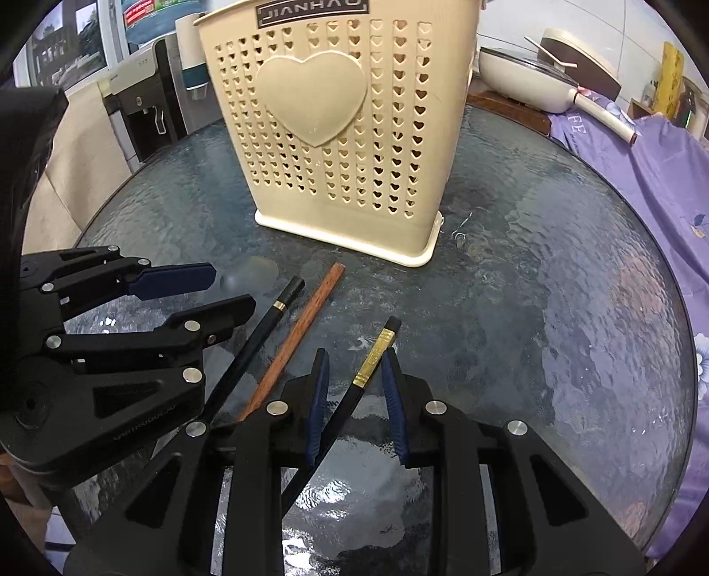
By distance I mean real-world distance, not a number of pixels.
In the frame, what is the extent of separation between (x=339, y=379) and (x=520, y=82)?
0.709m

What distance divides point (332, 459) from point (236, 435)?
0.193 feet

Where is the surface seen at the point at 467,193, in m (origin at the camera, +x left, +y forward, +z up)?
(-0.101, 0.220, 0.083)

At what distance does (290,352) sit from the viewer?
0.132 m

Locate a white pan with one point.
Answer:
[531, 75]

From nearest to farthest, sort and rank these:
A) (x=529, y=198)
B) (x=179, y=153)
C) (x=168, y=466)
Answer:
(x=168, y=466), (x=529, y=198), (x=179, y=153)

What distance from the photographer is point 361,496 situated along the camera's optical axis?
0.094 m

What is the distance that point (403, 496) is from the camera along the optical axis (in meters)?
0.093

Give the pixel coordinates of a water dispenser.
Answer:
[132,115]

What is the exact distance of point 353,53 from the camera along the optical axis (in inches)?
3.11

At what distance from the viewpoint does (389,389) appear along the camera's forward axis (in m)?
0.101

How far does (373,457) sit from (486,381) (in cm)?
6.9

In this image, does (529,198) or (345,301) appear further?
(529,198)

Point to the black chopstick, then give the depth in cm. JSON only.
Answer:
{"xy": [252, 343], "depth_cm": 13.5}

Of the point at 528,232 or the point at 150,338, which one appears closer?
the point at 150,338

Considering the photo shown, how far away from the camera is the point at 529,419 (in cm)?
10.8

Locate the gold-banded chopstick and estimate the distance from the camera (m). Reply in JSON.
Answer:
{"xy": [375, 359], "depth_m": 0.132}

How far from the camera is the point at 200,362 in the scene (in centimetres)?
9.0

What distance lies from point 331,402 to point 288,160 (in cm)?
13.2

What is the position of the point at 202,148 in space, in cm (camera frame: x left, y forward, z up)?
(22.0, 31.5, 20.0)

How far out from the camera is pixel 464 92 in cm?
8.3
